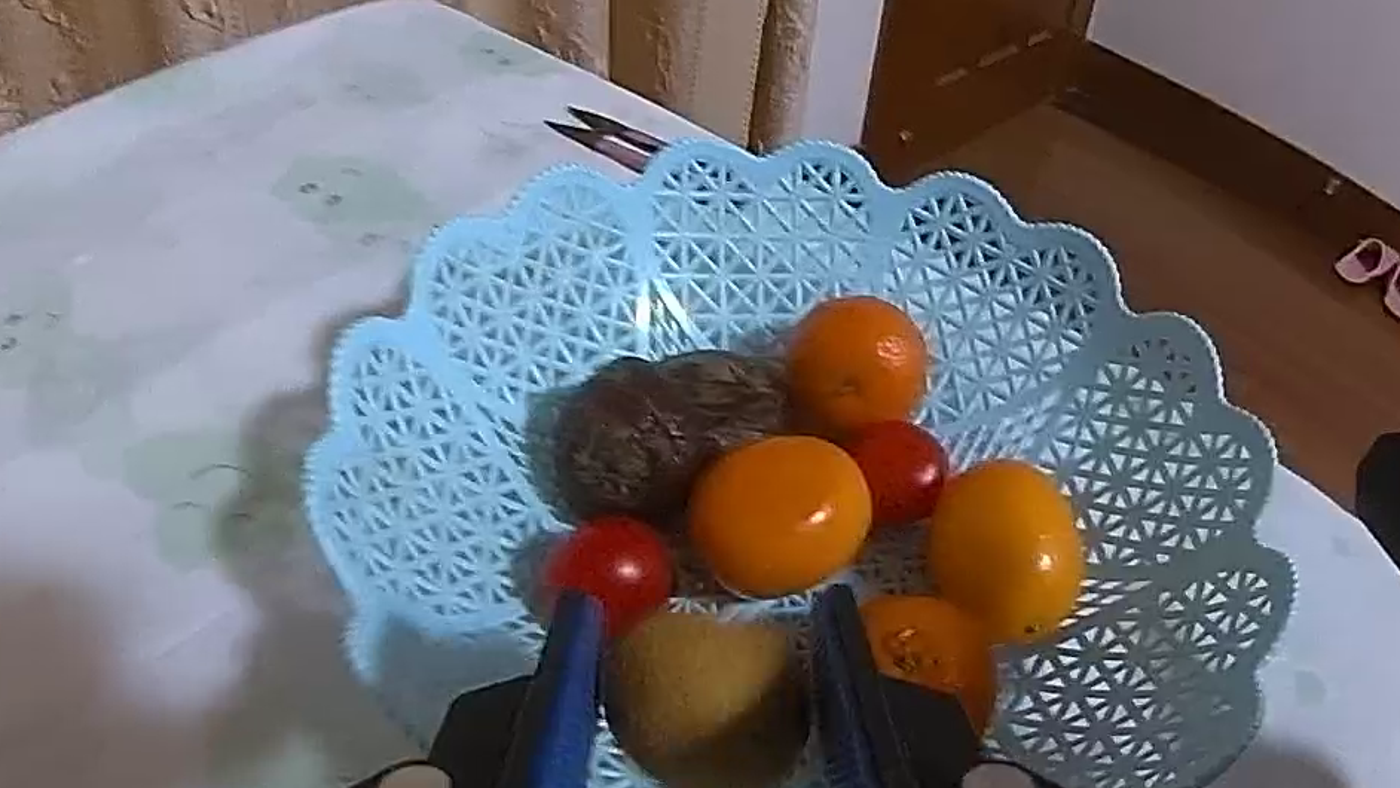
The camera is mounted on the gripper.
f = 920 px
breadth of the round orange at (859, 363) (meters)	0.04
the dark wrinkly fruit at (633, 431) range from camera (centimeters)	21
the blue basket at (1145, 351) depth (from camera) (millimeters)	226
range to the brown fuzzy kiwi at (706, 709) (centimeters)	11
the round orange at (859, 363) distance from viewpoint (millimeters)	232
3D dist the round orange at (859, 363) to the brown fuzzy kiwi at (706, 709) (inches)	5
